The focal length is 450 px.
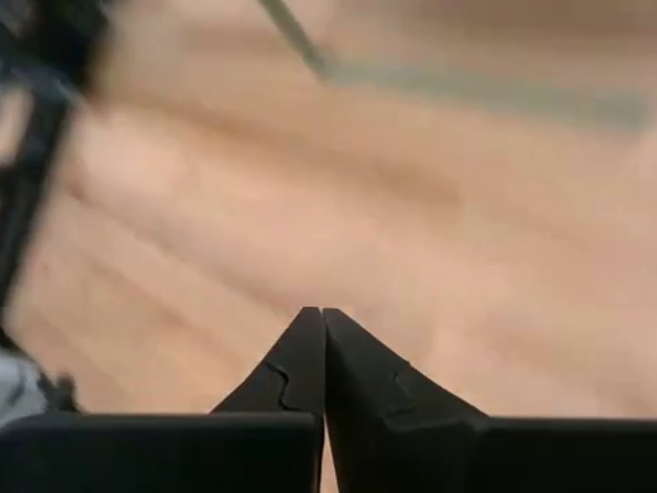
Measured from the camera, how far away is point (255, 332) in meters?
0.37

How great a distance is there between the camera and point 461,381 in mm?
301

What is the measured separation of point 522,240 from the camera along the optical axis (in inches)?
11.69

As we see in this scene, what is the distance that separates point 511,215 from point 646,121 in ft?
0.29

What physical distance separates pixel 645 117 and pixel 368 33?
0.653 feet

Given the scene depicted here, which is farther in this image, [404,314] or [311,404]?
[404,314]

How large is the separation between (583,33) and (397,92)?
4.75 inches

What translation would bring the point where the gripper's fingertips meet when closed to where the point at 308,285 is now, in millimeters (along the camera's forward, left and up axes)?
(247, 16, -12)

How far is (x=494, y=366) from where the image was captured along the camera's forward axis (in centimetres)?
29.4

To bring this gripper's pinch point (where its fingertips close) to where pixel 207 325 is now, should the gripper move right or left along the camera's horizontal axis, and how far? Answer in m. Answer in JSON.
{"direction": "left", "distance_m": 0.110}

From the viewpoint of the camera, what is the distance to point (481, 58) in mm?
323

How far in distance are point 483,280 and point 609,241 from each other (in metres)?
0.07

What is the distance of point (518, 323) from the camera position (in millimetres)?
291

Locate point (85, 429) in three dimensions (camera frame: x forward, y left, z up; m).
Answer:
(0.034, 0.020, -0.015)

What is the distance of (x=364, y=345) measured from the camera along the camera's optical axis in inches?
3.32

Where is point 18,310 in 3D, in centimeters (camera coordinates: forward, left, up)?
(51.8, 38.9, -8.0)

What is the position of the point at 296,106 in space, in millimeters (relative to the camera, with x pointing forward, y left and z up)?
(383, 28, 121)

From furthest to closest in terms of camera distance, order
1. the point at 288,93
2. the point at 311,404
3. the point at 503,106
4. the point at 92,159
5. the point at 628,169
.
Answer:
1. the point at 92,159
2. the point at 288,93
3. the point at 503,106
4. the point at 628,169
5. the point at 311,404

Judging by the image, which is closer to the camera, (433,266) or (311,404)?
(311,404)

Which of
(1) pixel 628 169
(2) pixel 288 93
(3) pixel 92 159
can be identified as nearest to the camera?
(1) pixel 628 169

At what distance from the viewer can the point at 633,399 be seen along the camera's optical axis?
0.862 ft

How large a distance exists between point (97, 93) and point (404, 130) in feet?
1.26

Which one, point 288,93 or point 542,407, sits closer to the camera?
point 542,407

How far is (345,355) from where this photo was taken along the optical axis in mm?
80

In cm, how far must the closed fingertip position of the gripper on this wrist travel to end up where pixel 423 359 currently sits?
22.1

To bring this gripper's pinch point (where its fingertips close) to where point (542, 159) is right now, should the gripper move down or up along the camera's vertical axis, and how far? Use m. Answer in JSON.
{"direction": "up", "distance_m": 0.075}

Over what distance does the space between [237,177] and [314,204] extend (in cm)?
8.5
